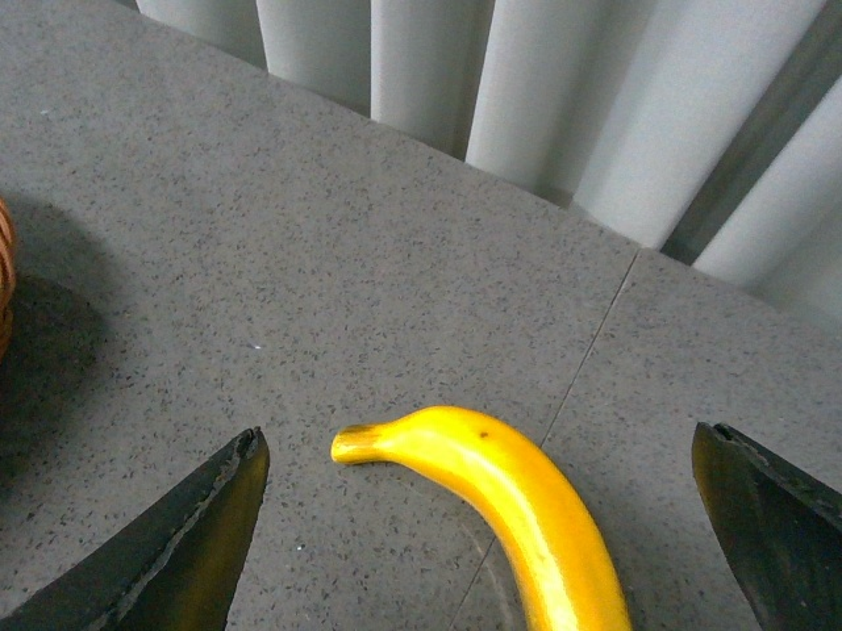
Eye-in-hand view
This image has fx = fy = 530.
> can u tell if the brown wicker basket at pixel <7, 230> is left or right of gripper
left
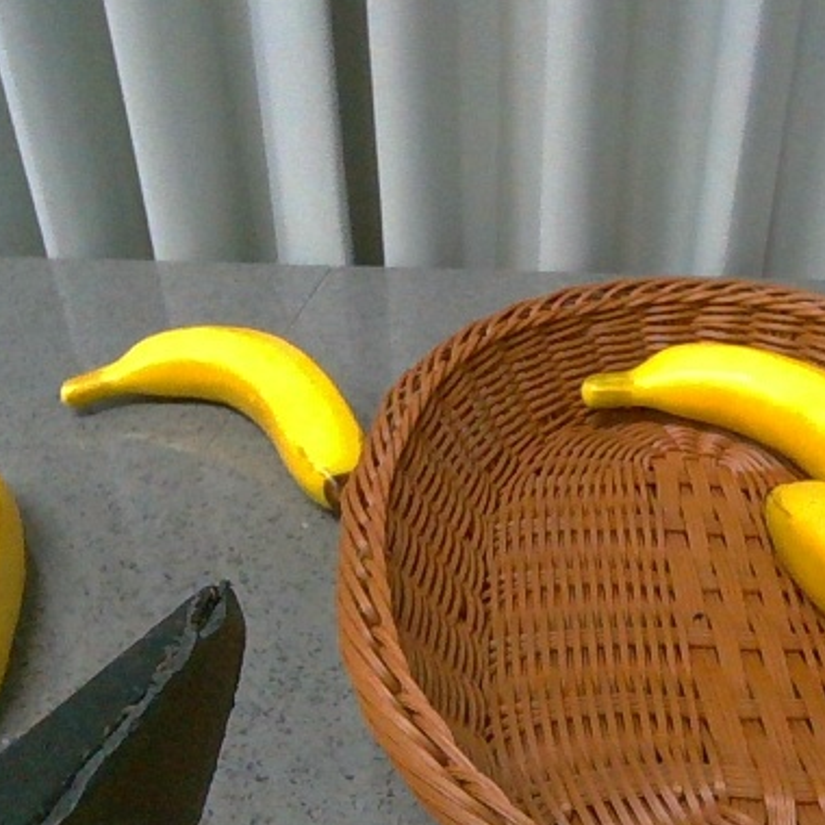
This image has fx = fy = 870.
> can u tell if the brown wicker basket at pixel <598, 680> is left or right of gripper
right
